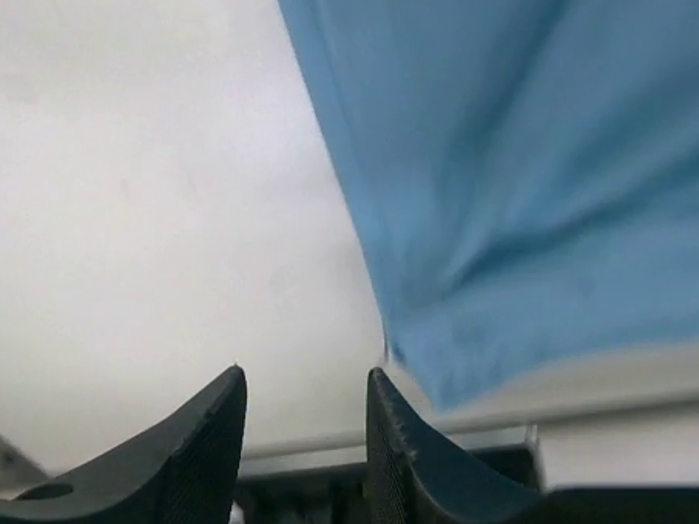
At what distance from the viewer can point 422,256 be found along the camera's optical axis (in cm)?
25.3

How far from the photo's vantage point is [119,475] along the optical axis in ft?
0.256

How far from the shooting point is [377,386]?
125mm

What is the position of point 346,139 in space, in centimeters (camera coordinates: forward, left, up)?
(22.3, 0.1, 4.4)

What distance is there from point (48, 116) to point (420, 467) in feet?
0.666

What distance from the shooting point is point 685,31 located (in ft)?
0.625

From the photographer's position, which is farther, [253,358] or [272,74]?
[253,358]

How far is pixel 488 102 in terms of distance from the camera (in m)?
0.210

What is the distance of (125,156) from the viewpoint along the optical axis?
0.766 ft

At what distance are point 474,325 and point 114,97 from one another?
6.98 inches

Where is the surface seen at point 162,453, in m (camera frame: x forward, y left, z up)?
(0.087, 0.028, -0.028)

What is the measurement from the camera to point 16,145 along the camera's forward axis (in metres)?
0.232

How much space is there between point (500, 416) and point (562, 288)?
0.321 ft

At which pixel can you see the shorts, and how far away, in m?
(574, 164), 0.222 m

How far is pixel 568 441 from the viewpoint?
13.17 inches

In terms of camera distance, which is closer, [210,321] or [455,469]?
[455,469]

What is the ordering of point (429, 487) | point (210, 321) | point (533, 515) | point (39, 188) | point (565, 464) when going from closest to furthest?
point (533, 515)
point (429, 487)
point (39, 188)
point (210, 321)
point (565, 464)

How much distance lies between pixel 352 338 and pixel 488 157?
0.115 metres
